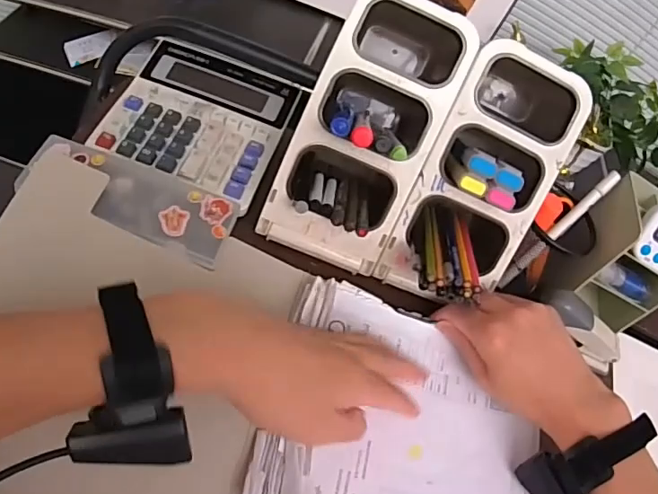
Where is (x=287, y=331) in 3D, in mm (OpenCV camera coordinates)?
(-23, 47, 308)

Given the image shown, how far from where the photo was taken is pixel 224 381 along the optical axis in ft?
0.891

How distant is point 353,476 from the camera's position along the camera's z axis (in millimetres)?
361

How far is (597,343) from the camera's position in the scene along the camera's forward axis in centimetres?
48.4

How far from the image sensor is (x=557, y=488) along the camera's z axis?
1.171 feet

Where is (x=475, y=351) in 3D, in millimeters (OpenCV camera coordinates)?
(109, 77, 396)

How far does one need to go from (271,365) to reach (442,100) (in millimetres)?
247

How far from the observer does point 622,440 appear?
327 mm

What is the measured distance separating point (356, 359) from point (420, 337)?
0.114 m

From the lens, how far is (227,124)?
493 millimetres

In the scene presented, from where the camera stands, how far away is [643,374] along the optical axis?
2.145 ft

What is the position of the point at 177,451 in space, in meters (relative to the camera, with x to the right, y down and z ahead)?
(-0.084, 0.109, 0.279)

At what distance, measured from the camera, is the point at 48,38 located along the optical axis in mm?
1004

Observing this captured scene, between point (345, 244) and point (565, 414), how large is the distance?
21.9 centimetres

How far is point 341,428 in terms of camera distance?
312mm

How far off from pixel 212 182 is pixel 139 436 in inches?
9.41
